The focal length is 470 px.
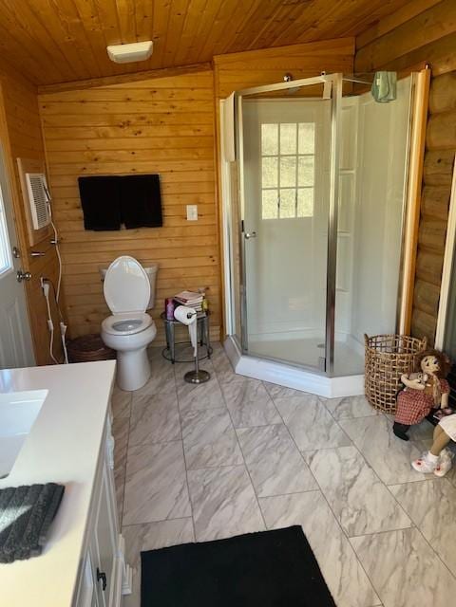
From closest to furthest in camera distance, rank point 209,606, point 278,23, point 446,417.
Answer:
point 209,606 → point 446,417 → point 278,23

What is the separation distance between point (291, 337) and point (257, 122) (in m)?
1.62

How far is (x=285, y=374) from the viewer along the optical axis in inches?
130

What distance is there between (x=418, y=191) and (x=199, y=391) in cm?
191

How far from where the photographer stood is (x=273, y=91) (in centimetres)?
313

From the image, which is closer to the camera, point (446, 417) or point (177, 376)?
point (446, 417)

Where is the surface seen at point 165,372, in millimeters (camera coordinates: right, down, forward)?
(-478, 529, 3645)

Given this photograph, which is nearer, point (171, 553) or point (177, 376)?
point (171, 553)

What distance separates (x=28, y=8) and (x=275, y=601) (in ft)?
7.94

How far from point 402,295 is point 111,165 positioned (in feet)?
7.74

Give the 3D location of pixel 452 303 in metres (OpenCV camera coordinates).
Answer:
(1.26, 0.00, 2.66)

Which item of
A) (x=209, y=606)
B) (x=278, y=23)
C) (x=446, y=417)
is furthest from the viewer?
(x=278, y=23)

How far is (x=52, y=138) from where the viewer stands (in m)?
3.58

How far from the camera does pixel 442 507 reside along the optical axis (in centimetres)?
212

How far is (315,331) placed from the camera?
3.59 meters

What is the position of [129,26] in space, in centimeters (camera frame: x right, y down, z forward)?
(-47, -133, 227)

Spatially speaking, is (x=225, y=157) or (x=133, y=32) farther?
(x=225, y=157)

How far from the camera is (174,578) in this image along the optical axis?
182 centimetres

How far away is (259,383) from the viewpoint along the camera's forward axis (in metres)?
3.37

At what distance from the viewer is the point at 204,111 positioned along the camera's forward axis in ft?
12.1

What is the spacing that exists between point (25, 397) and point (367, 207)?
274 cm

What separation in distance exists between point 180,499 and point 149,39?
2.41 meters

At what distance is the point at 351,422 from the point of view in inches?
111
